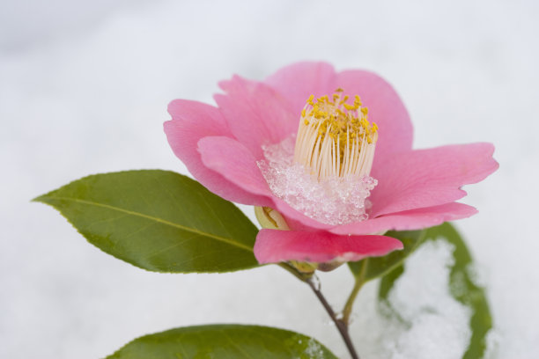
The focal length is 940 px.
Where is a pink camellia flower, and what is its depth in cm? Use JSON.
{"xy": [323, 163], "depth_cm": 19.2}
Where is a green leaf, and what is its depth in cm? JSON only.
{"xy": [157, 221], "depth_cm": 19.5}
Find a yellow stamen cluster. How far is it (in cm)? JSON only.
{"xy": [335, 136], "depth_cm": 19.3}
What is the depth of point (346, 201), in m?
0.190
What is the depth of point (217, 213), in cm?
20.0
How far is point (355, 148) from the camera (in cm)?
19.4
